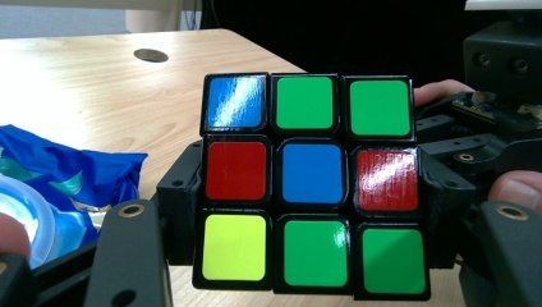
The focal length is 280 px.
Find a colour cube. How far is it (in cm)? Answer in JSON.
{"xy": [309, 212], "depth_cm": 7.4}
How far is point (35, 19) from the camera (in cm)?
141.1
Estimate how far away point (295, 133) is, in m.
0.079
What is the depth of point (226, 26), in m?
1.278
